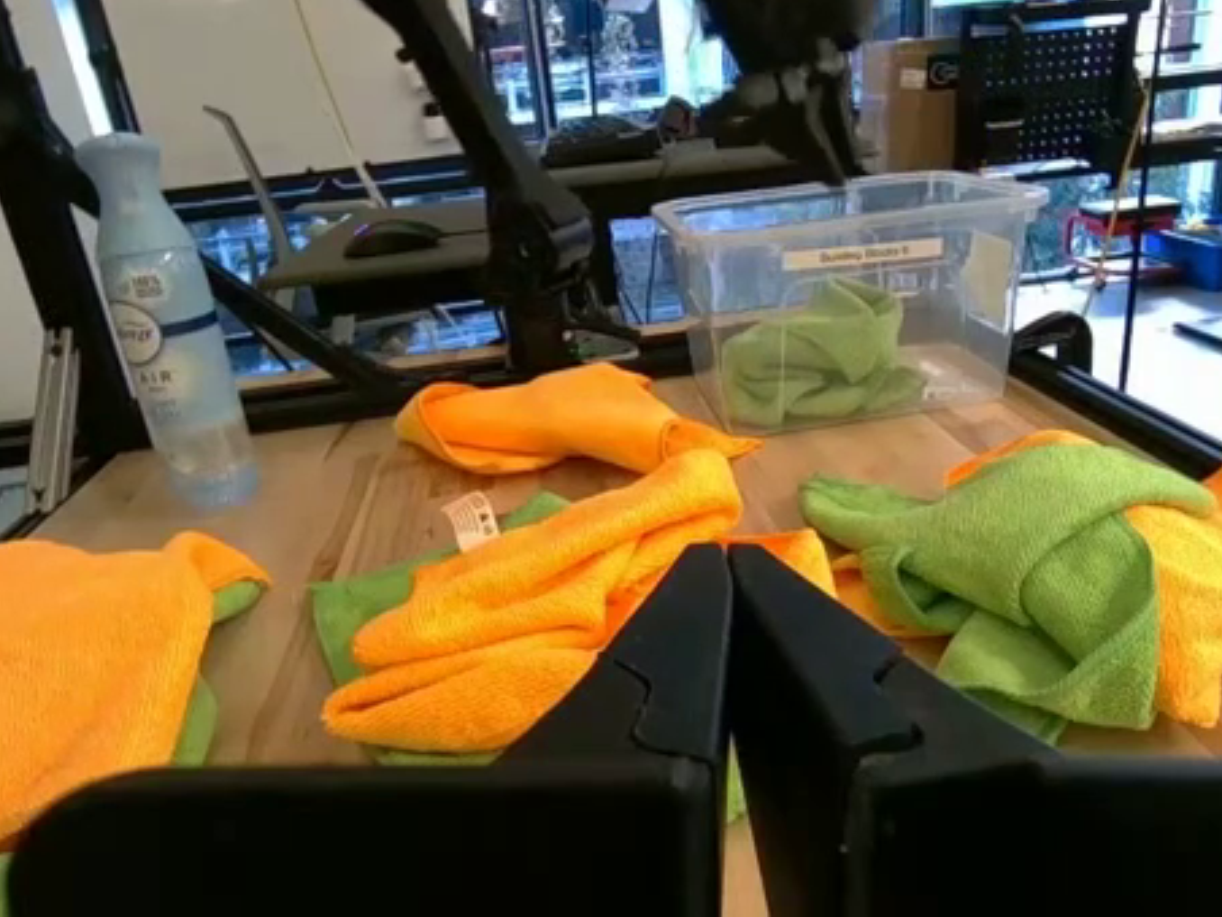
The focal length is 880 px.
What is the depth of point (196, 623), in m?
0.363
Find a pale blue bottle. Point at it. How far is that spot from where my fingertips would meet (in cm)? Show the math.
Where the fingertips would meet: at (737, 582), depth ≈ 10.9 cm
Pale blue bottle: at (150, 296), depth ≈ 53.3 cm
Forward = object depth − fingertip depth = 53.3 − 10.9 = 42.4 cm
Right of the fingertips ≈ -31.8 cm
Down from the fingertips ≈ -10.2 cm
Distance = √(forward² + right² + down²) = √(42.4² + (-31.8)² + (-10.2)²) = 54.0 cm
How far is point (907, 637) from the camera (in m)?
0.391
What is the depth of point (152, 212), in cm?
53.1
